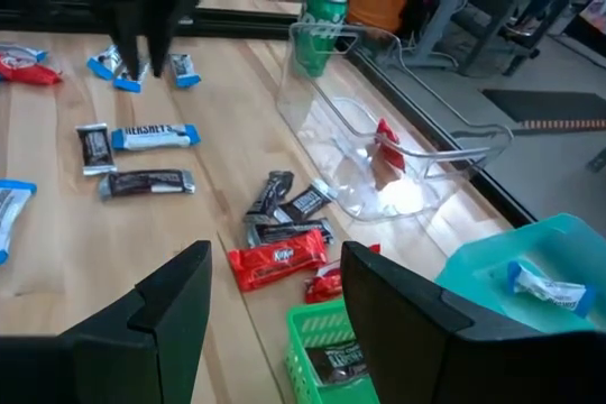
Would turning the camera left reduce the error in centring the teal bin at (556,246)?
a) yes
b) no
-> b
Turning the photo upside down by spinning it 180 degrees, on which side would the teal bin at (556,246) appear, right or left?
a) left
b) right
-> a
